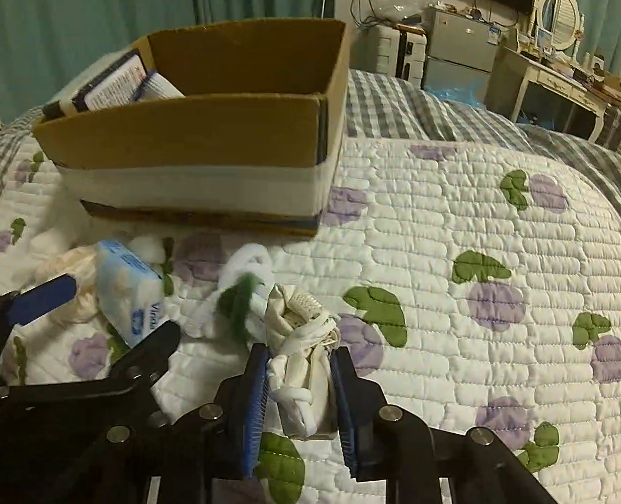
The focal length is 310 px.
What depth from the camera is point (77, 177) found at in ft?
0.580

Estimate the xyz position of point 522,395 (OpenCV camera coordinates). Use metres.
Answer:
(0.138, 0.088, 0.146)

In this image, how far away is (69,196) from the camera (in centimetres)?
25.0

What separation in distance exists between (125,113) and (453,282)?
23.0 centimetres

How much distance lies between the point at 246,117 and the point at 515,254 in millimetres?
209

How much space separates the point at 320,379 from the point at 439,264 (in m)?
0.141

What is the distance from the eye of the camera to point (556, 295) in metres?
0.178

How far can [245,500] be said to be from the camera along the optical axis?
120mm

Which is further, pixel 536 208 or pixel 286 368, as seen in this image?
pixel 536 208

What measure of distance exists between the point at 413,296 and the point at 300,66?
0.784 ft

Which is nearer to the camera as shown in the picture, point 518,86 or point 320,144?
point 320,144

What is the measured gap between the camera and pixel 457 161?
0.248 meters

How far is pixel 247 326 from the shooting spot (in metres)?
0.160

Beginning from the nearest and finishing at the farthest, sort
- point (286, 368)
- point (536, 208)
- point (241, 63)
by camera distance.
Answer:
point (286, 368)
point (536, 208)
point (241, 63)

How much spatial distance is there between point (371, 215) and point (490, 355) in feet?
0.439

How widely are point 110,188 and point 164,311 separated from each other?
3.85 inches

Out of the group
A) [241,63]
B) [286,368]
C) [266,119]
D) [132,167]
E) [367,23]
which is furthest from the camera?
[367,23]

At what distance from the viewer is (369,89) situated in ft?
1.176

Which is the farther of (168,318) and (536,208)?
(536,208)

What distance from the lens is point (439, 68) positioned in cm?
132.4

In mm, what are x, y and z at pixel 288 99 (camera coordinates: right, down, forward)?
(-9, -69, 128)

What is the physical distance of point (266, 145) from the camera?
0.496 ft

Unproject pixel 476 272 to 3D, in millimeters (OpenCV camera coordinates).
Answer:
(119, 13, 198)
